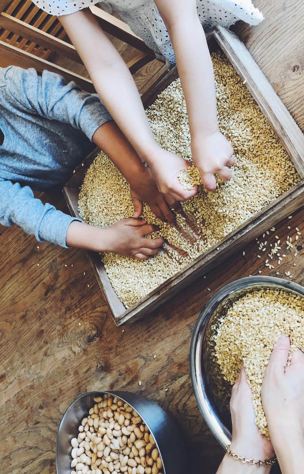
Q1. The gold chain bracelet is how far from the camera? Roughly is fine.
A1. Roughly 64 cm from the viewpoint.

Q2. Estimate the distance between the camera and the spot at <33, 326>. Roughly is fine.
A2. The camera is 89 cm from the spot at <33, 326>.

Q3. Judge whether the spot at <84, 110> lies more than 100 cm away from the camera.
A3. nope

